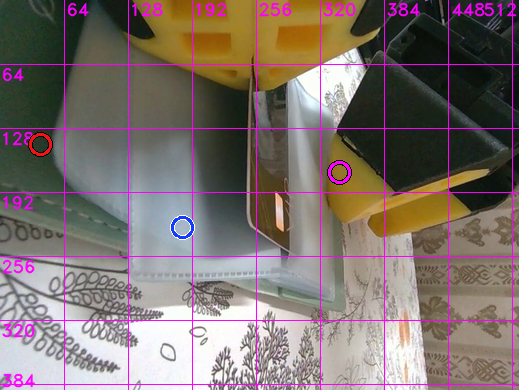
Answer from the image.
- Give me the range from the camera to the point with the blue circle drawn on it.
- 7.5cm
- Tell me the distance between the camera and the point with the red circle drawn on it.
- 5.4cm
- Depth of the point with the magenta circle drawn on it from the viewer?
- 13.5cm
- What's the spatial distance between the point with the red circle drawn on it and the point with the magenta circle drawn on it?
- 10.9cm
